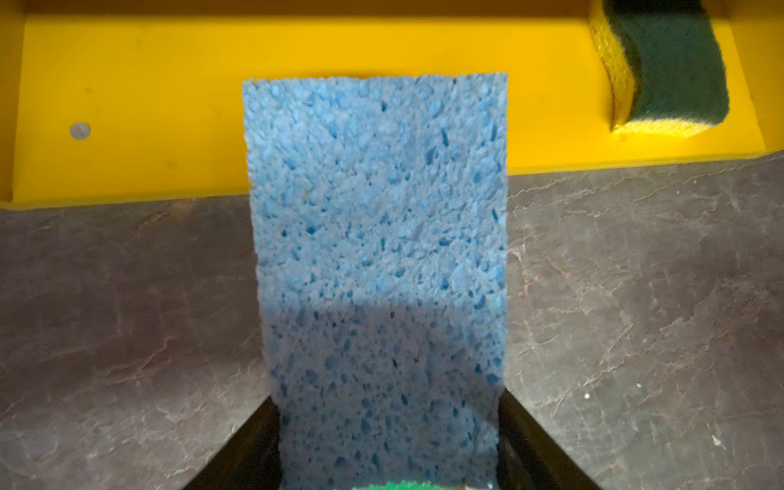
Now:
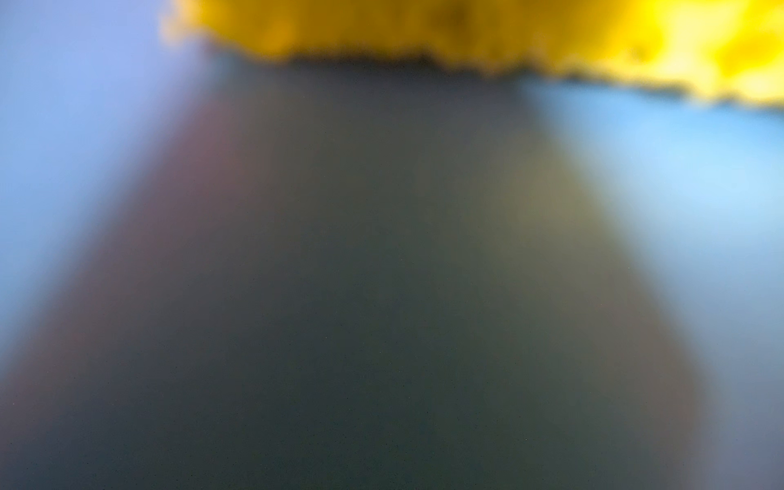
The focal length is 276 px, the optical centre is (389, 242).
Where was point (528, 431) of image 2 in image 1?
on the gripper
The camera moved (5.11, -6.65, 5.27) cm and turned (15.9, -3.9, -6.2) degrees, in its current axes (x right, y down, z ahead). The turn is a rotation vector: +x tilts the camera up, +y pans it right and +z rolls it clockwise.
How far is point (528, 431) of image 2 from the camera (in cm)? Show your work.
Same point in image 1: it moves with the camera, so can't triangulate
Estimated depth: about 7.8 cm
